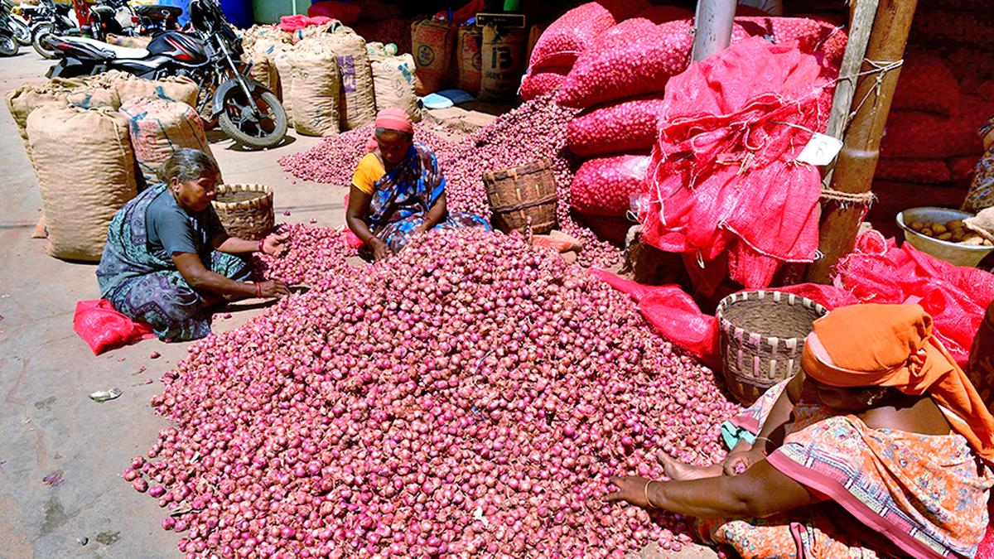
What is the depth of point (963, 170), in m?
3.633
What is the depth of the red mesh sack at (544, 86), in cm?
441.4
